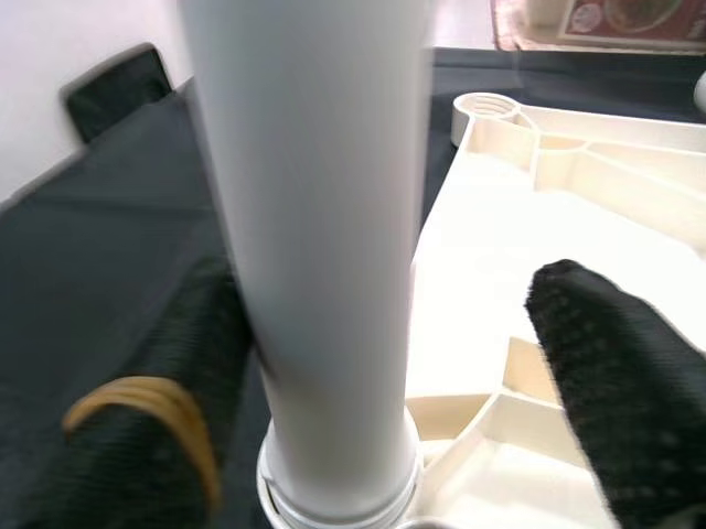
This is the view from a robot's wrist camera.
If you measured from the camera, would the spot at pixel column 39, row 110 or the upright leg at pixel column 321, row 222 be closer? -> The upright leg at pixel column 321, row 222
